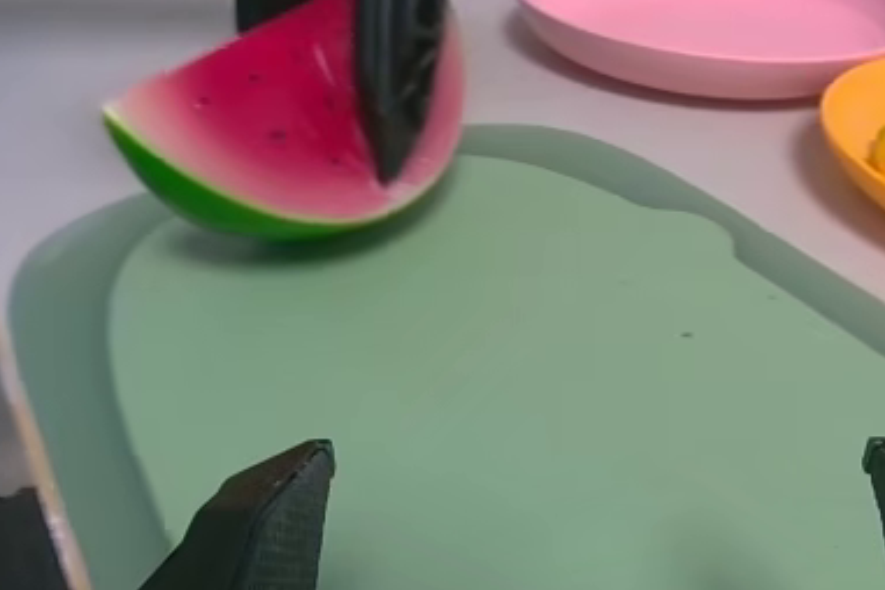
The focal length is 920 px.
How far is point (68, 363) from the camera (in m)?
0.240
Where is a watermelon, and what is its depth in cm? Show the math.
Position in the image: (245, 138)
Edge pixels: (256, 28), (356, 227)
Span in pixels = √((356 − 256)² + (227 − 28)²) = 223 px
Real span ≈ 6.0 cm
Depth = focal length × real span ÷ span in pixels = 920 × 6.0 ÷ 223 = 24.8 cm
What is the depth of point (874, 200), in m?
0.311
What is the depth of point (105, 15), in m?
0.454
